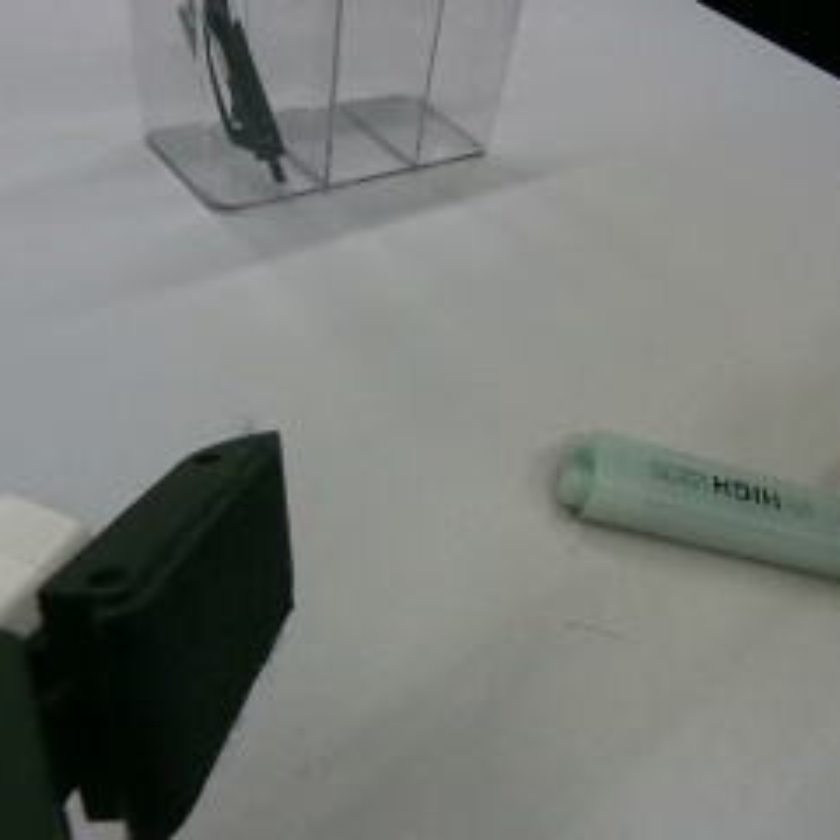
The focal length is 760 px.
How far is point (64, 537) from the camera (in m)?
0.144
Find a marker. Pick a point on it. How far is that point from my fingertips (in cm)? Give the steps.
Where the fingertips would meet: at (578, 470), depth ~ 11.4 cm
Marker: at (645, 488), depth ~ 20.0 cm
Ahead = object depth - fingertip depth = 20.0 - 11.4 = 8.6 cm
Right of the fingertips ~ 2.5 cm
Down from the fingertips ~ 1.0 cm
Distance = sqrt(ahead**2 + right**2 + down**2) = sqrt(8.6**2 + 2.5**2 + 1.0**2) = 9.0 cm
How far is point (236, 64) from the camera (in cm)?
22.7
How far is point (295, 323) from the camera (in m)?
0.229
